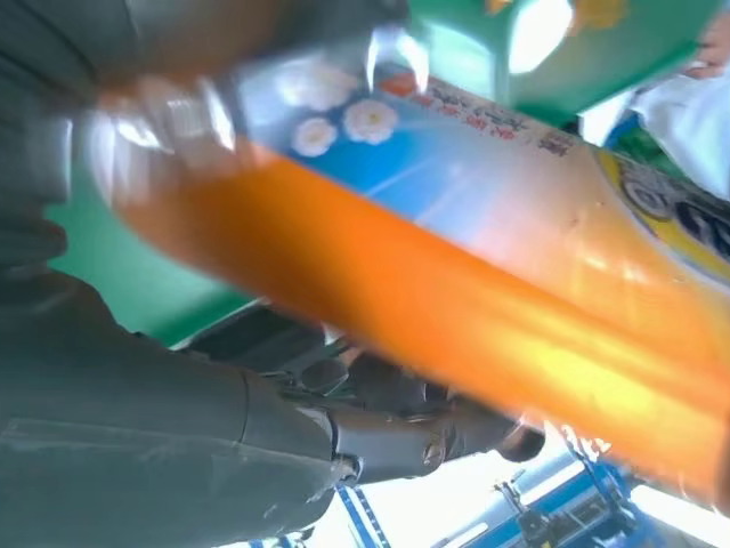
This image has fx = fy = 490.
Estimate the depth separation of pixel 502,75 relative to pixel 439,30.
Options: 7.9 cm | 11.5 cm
11.5 cm

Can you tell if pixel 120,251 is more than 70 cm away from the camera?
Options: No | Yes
No

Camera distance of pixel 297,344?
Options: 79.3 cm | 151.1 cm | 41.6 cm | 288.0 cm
79.3 cm

